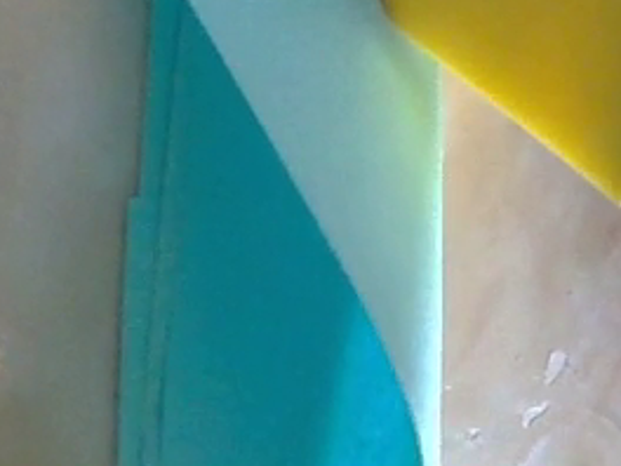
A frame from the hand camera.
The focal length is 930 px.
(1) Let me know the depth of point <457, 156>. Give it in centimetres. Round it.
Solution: 13 cm
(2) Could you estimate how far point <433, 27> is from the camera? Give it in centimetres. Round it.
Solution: 9 cm
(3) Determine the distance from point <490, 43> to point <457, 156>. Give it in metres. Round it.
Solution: 0.04 m
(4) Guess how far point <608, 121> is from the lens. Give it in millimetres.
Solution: 81 mm
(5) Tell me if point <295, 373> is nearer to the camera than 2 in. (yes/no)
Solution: no
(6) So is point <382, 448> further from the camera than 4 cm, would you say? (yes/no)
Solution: yes
